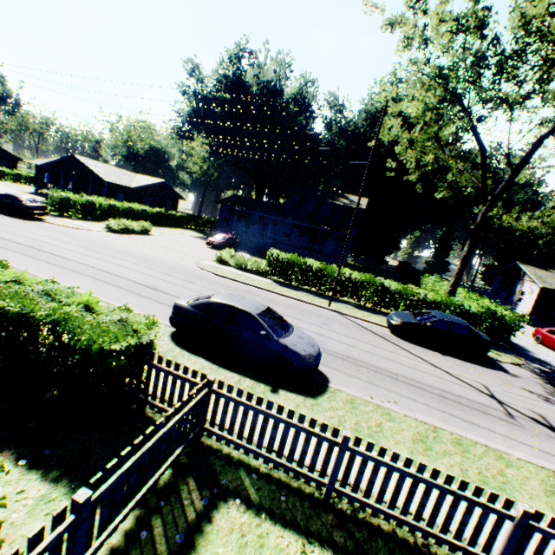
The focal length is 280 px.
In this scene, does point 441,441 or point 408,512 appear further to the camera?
point 441,441

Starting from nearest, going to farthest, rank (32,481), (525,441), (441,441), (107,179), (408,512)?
1. (32,481)
2. (408,512)
3. (441,441)
4. (525,441)
5. (107,179)

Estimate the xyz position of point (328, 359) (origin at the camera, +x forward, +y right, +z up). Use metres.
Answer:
(10.05, 1.84, -2.97)

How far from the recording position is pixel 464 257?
62.7 feet

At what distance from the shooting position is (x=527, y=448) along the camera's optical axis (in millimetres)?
7566

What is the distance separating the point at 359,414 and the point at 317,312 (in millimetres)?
8764

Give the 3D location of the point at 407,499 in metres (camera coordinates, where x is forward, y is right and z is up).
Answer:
(4.36, 2.03, -3.48)

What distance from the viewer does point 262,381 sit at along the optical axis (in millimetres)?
7465

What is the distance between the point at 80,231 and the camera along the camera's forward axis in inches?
880

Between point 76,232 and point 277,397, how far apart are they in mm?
22082

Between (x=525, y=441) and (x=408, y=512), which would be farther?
(x=525, y=441)

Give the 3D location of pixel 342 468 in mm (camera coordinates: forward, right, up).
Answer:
(5277, 1229, -3636)

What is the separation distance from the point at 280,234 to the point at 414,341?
28.4 meters

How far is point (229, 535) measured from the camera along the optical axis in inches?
151

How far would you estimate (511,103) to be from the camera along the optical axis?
18.0 metres

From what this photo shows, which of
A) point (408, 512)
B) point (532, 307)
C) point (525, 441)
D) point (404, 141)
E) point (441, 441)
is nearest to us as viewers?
point (408, 512)

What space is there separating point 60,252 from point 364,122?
5810 centimetres

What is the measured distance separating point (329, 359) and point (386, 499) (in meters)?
5.32

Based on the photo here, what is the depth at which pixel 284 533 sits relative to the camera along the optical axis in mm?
4016

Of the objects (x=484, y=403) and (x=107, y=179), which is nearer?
(x=484, y=403)

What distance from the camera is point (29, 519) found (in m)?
3.48

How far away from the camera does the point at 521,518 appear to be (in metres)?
3.84

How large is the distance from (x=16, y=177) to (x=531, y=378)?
7907 centimetres
